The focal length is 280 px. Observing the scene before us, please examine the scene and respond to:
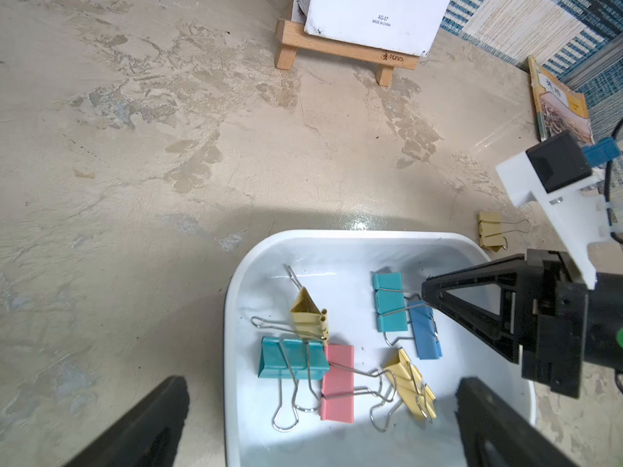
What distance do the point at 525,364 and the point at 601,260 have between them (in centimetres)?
48.4

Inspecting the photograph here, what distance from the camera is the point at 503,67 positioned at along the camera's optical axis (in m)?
0.587

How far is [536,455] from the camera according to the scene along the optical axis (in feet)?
0.206

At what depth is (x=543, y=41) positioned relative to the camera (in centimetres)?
60.0

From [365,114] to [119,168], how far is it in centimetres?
28.3

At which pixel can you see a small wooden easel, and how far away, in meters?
(341,50), 0.319 meters

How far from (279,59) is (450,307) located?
312 mm

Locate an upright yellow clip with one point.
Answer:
(308, 317)

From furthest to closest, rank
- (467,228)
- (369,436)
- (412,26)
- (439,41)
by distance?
(439,41) > (467,228) > (412,26) > (369,436)

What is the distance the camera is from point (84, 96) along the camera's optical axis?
0.824ft

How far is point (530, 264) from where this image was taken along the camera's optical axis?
18.5 cm

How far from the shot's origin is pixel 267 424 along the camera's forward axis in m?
0.205

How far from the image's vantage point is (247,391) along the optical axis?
20.7cm

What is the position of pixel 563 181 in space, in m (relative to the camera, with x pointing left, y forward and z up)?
(-0.151, 0.160, 0.029)

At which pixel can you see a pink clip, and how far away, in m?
(338, 383), 0.221 m

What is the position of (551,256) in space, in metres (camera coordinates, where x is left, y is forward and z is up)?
(-0.170, 0.192, -0.015)

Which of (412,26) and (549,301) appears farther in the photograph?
(412,26)

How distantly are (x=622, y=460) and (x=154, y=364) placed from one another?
555 mm

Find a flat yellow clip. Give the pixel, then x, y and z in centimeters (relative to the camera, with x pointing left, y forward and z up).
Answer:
(411, 385), at (-8.6, 23.7, -12.0)

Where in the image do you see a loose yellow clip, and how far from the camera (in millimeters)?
(489, 229), 379 millimeters

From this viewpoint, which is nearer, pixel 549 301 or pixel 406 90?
pixel 549 301

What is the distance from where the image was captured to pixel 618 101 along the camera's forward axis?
615 millimetres

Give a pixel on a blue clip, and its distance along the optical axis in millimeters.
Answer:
[425,335], 269 millimeters
